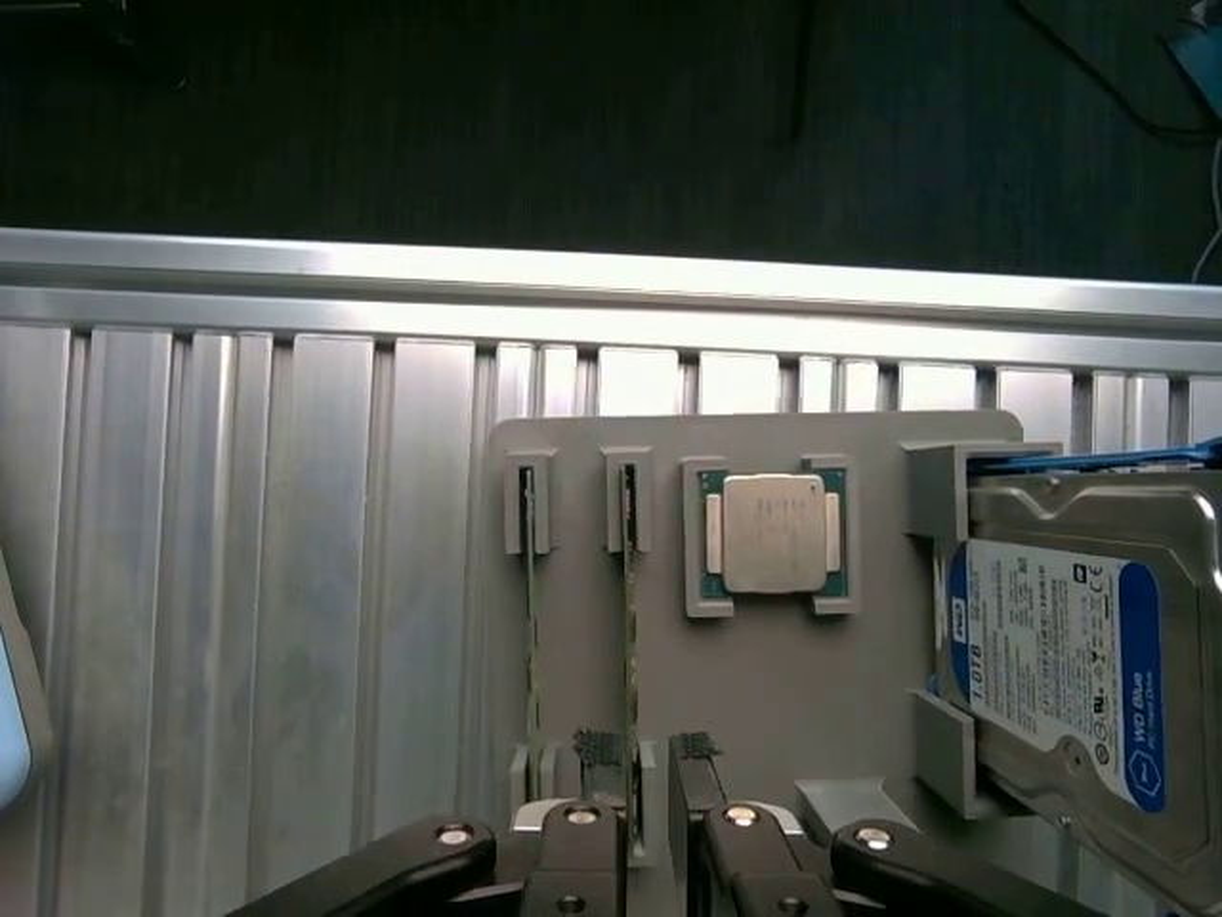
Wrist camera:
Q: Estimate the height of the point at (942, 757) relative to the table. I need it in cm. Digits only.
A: 3.1
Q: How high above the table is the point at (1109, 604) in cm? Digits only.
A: 11.2
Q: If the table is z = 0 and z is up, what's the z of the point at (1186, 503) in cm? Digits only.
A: 13.6
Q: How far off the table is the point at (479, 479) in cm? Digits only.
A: 0.0
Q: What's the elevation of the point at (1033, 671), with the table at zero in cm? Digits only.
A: 7.9
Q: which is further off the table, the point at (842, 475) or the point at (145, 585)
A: point at (842, 475)
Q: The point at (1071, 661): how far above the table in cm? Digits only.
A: 9.7
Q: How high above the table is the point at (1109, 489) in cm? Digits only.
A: 11.2
